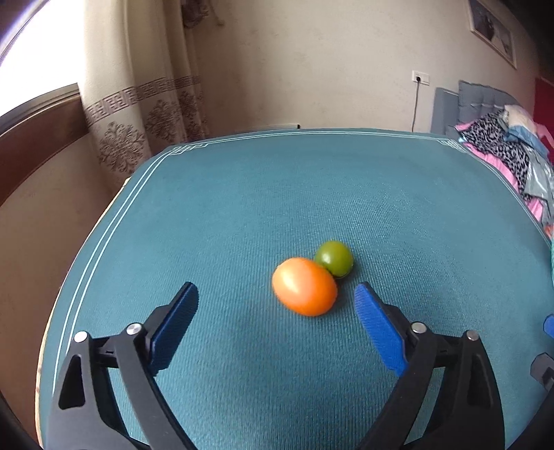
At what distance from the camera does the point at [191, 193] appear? approximately 251 mm
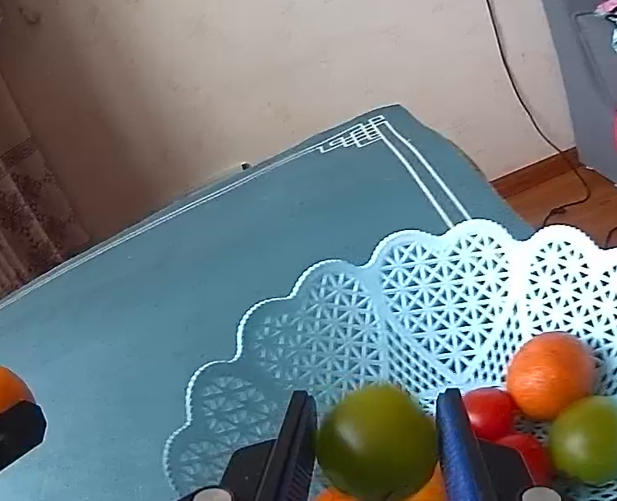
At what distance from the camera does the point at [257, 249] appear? approximately 443 mm
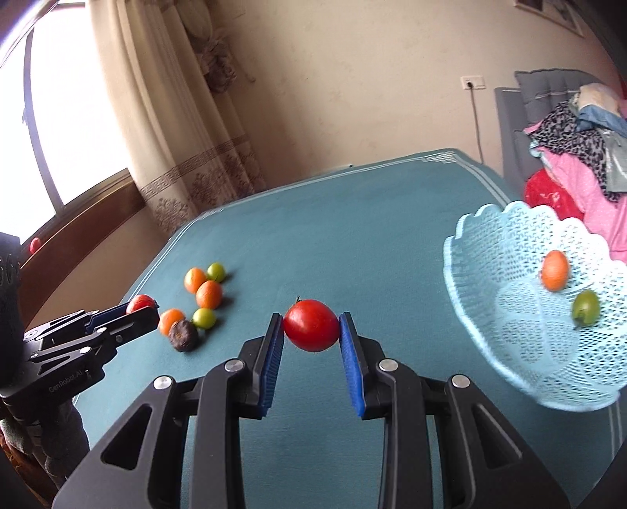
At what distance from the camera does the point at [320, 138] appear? approximately 1383 mm
